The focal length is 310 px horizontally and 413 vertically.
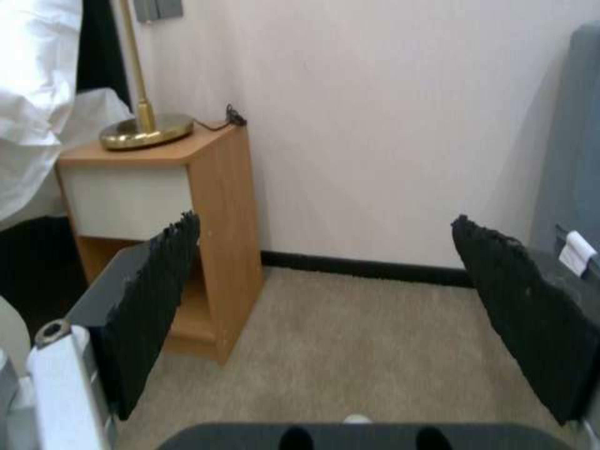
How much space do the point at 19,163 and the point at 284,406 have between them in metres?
0.716

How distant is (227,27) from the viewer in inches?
36.82

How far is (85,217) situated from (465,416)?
98.3cm

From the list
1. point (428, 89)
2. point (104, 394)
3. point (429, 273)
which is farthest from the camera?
point (429, 273)

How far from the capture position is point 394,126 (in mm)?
883

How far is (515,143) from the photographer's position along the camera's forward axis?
2.644 ft

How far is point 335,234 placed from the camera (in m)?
1.042

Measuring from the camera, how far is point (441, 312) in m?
0.914

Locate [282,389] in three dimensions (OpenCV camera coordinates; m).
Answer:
(-0.045, 0.311, 0.760)

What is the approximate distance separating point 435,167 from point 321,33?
0.443 m

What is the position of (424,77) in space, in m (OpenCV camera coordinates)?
(0.340, -0.302, 0.823)

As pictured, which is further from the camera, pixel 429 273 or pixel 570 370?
pixel 429 273

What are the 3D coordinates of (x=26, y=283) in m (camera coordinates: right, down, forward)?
(-0.799, 0.129, 0.876)

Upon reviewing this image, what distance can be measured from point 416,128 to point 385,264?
35.2cm

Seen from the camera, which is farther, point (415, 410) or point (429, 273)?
point (429, 273)

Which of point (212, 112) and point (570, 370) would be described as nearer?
point (570, 370)

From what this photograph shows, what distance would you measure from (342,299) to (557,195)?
59.7 centimetres

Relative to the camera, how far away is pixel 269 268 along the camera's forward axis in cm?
114.7

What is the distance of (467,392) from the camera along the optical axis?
707 mm

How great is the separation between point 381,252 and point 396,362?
30.3 centimetres

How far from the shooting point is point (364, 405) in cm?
70.6

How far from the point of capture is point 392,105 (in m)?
0.867

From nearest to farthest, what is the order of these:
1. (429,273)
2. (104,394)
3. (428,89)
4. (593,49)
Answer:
1. (104,394)
2. (593,49)
3. (428,89)
4. (429,273)
